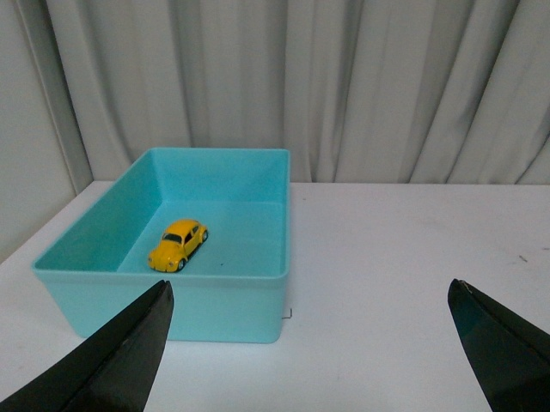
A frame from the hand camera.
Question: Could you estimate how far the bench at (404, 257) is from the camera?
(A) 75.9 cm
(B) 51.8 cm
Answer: (B)

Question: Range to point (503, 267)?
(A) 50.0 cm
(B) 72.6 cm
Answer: (A)

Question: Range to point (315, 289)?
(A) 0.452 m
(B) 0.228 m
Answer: (A)

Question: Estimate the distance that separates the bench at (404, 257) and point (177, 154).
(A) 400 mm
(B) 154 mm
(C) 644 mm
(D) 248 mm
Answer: (A)

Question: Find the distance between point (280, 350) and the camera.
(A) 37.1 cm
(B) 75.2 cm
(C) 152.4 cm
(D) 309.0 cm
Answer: (A)

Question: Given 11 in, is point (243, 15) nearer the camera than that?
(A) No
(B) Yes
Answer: (A)

